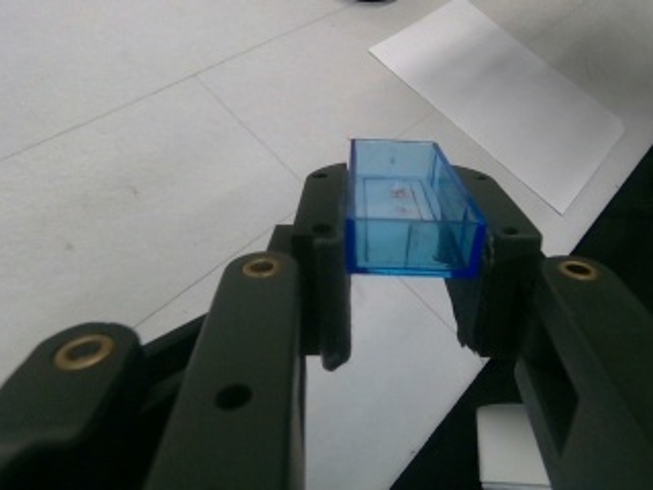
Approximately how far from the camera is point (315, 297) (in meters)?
0.087

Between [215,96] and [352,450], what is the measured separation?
176 millimetres

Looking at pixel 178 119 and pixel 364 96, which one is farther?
pixel 364 96

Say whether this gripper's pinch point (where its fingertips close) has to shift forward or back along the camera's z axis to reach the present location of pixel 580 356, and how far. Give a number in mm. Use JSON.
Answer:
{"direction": "back", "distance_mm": 47}

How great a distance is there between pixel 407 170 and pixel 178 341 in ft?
0.247

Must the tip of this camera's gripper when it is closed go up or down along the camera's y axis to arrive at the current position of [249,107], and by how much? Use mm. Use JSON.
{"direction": "up", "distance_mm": 65}

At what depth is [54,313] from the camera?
0.168 meters

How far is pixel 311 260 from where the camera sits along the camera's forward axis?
85 mm

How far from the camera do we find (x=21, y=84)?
0.211 metres

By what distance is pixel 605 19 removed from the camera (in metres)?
0.334

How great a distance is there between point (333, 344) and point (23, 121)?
0.188 m

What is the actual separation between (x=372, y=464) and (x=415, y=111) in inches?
7.21

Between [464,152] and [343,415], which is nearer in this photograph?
[343,415]

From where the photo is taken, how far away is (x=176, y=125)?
0.707ft

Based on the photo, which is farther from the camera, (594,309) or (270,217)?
(270,217)

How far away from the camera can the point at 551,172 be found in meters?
0.247

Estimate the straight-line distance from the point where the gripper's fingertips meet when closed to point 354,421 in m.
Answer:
0.094

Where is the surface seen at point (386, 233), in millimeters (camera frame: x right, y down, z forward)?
(12, -2, 87)

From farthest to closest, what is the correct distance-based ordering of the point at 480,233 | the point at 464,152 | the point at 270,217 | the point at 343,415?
the point at 464,152 > the point at 270,217 > the point at 343,415 > the point at 480,233

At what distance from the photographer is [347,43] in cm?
26.5

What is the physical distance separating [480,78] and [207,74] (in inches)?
6.48

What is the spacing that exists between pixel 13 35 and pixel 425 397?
0.251m

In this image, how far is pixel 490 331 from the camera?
0.290ft

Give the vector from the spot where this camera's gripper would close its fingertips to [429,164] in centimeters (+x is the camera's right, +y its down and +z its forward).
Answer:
(1.4, -1.8, 1.5)

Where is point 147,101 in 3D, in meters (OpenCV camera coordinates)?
(-0.085, -0.069, 0.219)

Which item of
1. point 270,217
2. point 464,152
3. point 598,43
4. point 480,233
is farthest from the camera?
point 598,43

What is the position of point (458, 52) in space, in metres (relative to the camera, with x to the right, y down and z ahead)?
(0.086, -0.125, 0.280)
